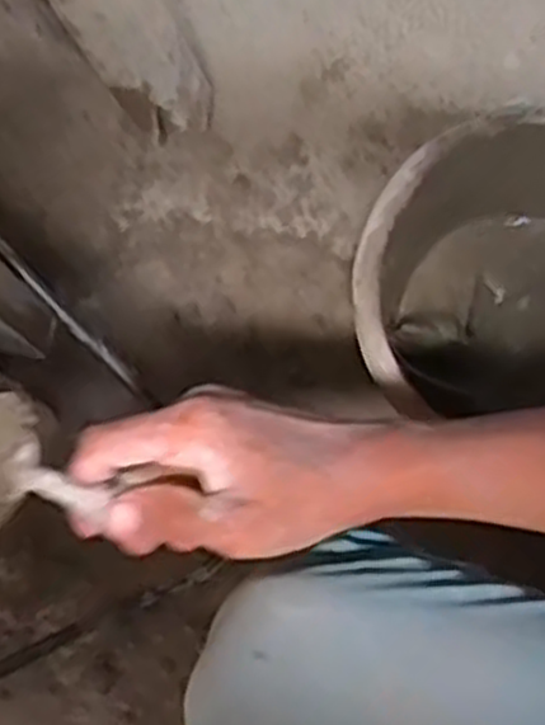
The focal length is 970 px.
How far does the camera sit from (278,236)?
73.5cm

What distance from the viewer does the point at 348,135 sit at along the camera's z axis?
29.44 inches

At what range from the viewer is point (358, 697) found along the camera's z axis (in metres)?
0.423

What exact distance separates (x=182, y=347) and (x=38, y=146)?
0.197 meters

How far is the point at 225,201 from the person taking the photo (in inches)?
29.17

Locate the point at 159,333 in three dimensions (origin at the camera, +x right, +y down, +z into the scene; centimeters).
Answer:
(-8.3, -2.2, 72.3)

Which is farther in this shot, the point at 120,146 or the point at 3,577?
the point at 120,146

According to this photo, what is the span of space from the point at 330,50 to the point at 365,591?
47.0 cm

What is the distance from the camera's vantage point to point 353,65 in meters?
0.756

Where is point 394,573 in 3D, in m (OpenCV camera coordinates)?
(0.057, 0.097, 0.459)

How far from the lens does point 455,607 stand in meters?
0.441

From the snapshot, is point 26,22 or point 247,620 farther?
point 26,22

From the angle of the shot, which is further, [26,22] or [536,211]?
[26,22]

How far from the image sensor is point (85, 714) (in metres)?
0.675

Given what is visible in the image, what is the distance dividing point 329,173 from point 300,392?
0.561ft

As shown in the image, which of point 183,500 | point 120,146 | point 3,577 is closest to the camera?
point 183,500

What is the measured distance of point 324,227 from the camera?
2.414ft

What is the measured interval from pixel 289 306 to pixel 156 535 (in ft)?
1.075

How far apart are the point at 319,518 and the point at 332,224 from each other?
36.3cm

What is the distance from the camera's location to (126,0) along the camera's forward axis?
0.597 meters

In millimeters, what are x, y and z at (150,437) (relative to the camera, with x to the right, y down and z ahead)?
(-52, 31, 429)

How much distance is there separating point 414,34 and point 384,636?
506 millimetres

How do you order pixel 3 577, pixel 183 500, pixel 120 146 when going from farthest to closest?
pixel 120 146 → pixel 3 577 → pixel 183 500
